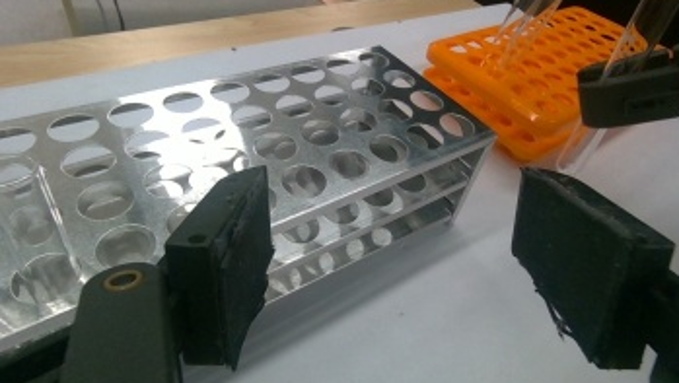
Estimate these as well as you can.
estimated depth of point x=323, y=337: 20.7 cm
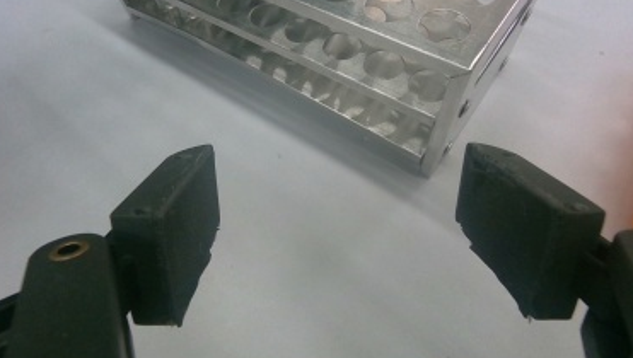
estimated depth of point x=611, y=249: 6.8 cm
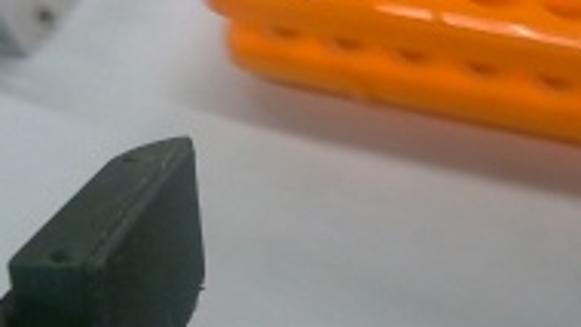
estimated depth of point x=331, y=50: 20.1 cm
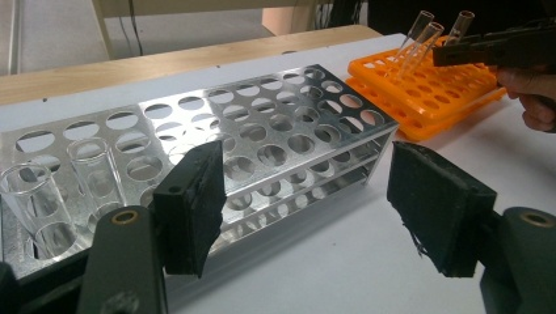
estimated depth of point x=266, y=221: 20.9 cm
